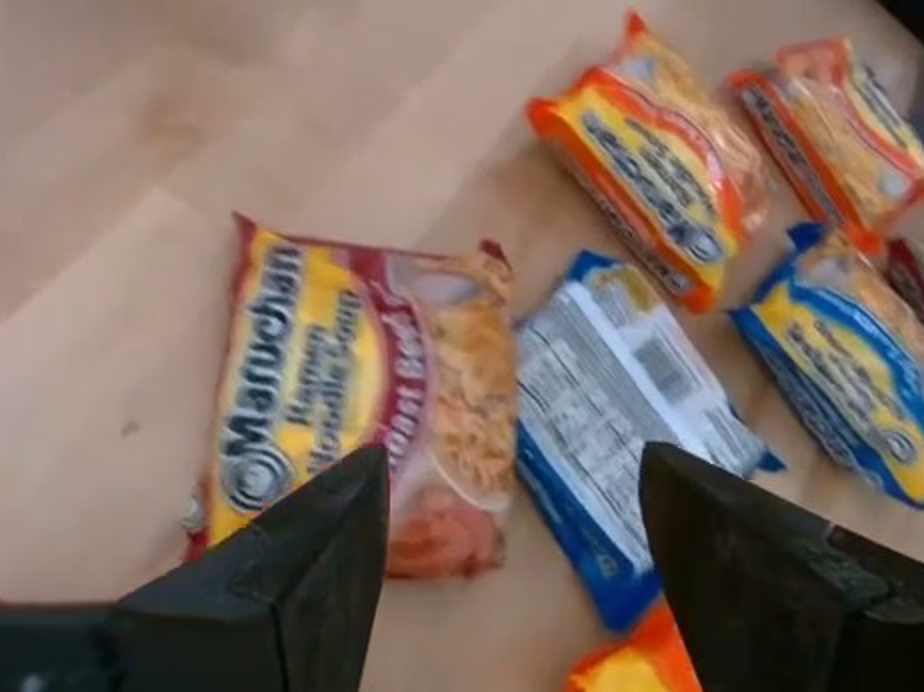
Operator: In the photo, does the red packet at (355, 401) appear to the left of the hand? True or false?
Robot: True
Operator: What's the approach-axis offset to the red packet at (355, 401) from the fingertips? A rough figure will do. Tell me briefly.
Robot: Roughly 10 centimeters ahead of the tips.
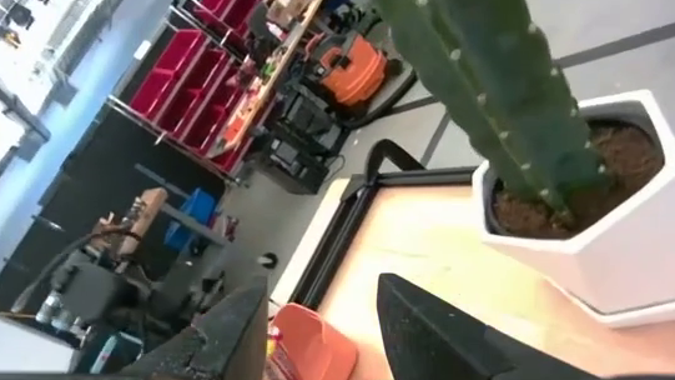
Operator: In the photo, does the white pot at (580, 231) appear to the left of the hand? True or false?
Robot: False
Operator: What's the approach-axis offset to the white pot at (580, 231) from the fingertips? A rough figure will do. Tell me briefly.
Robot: Roughly 16 centimeters ahead of the tips.
